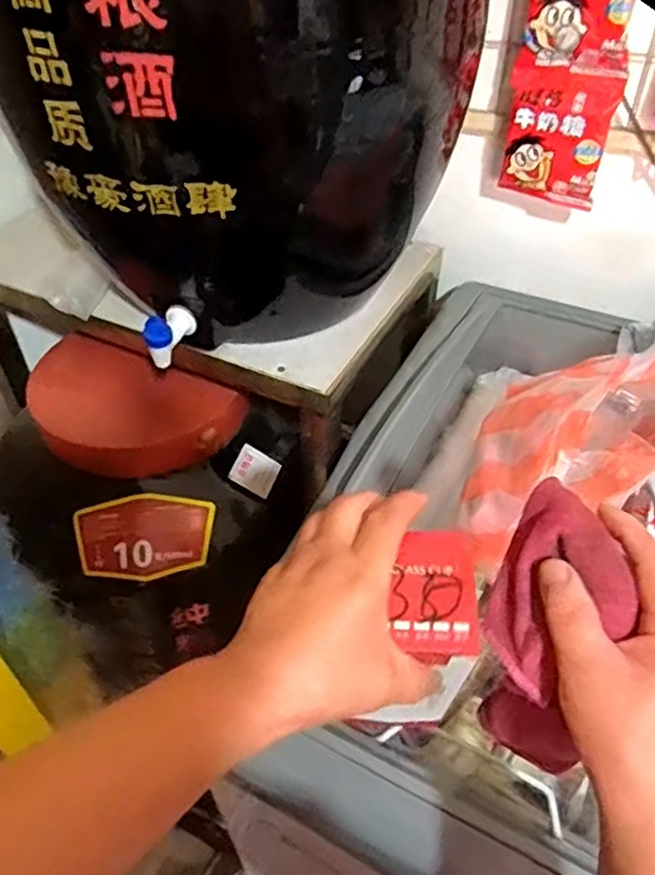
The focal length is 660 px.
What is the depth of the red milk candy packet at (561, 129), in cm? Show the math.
Opposite edges: (572, 67), (535, 198)
True span ≈ 13.8 cm
Apparent span = √((572 - 535)² + (198 - 67)²) = 136 px
Distance from the camera = focal length · true span / apparent span = 660 · 13.8 / 136 = 67.0 cm
